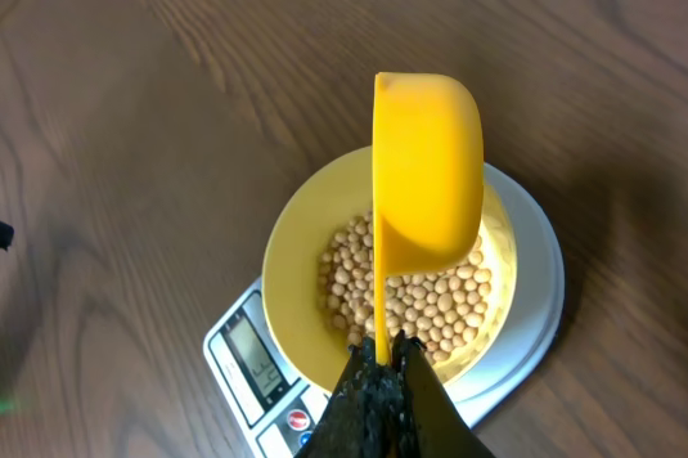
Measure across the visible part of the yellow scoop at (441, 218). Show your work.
Physical span: about 2.7 cm
Opposite edges: (374, 218), (480, 218)
Span in pixels = 480 - 374 = 106 px
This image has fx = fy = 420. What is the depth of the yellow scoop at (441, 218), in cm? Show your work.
Depth = focal length * physical span / span in pixels = 420 * 2.7 / 106 = 10.7 cm
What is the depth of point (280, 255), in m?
0.212
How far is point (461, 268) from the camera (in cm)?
20.7
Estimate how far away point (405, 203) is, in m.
0.100
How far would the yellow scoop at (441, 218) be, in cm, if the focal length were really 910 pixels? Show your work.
Depth = focal length * physical span / span in pixels = 910 * 2.7 / 106 = 23.2 cm
